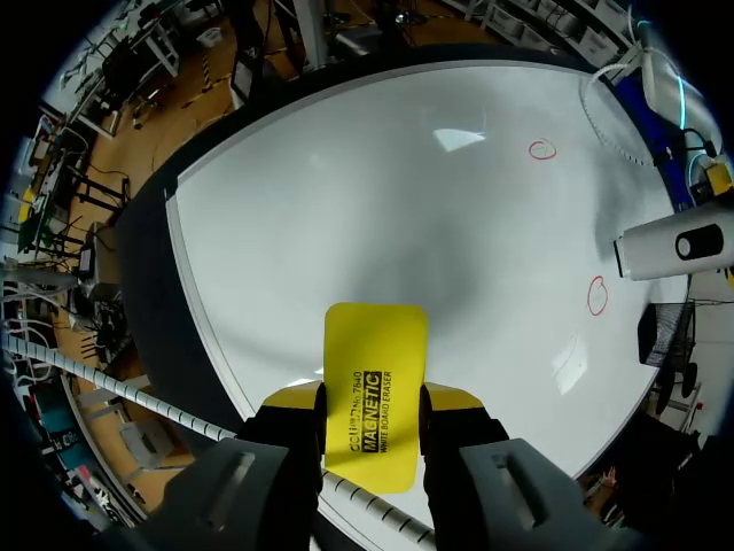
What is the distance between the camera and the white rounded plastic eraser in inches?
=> I don't see any white rounded plastic eraser in this image.
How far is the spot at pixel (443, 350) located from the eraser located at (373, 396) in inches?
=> approx 3.6 inches
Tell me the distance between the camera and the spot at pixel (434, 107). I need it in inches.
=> 7.4 inches from the camera.
